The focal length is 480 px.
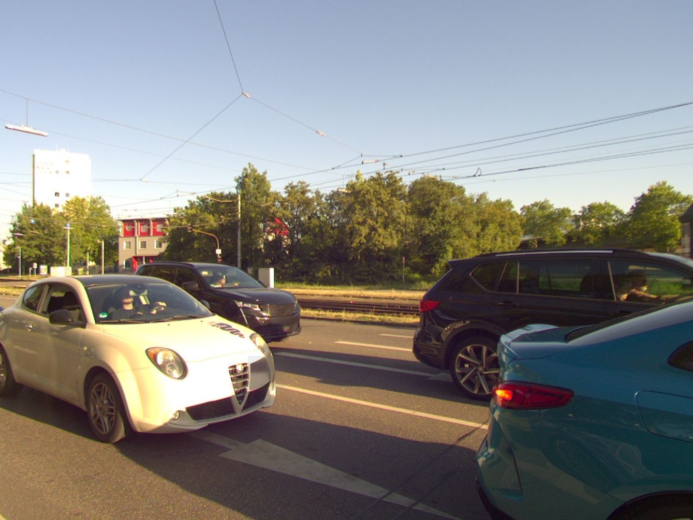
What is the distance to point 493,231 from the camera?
61.5 meters

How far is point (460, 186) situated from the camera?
5023cm

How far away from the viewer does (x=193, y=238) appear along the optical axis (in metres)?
61.7

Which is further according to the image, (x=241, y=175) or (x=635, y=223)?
(x=635, y=223)

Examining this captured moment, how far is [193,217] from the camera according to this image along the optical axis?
2681 inches

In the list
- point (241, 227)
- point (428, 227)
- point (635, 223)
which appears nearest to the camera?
point (428, 227)

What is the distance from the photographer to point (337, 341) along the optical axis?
10.2m

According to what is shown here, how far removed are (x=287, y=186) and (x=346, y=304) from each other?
119ft

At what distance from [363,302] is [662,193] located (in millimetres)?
68743

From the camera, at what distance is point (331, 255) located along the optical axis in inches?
2085

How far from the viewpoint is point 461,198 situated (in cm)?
5092

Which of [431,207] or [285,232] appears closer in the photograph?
[431,207]

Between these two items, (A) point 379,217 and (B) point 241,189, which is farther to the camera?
(B) point 241,189

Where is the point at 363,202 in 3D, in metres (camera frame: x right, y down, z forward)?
(1.66, -5.58, 49.11)

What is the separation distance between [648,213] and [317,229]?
52198 millimetres

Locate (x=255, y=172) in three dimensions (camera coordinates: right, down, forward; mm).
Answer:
(-11592, -10801, 60797)

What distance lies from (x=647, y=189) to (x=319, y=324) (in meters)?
79.7

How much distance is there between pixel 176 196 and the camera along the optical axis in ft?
82.9

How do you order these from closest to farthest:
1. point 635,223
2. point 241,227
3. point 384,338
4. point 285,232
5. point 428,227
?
point 384,338 < point 428,227 < point 285,232 < point 241,227 < point 635,223

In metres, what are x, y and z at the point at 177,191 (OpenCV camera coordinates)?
(-9.18, -3.62, 25.43)

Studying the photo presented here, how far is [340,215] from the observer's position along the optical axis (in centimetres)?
5786

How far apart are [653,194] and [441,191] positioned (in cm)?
4555

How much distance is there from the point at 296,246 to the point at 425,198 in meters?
15.9
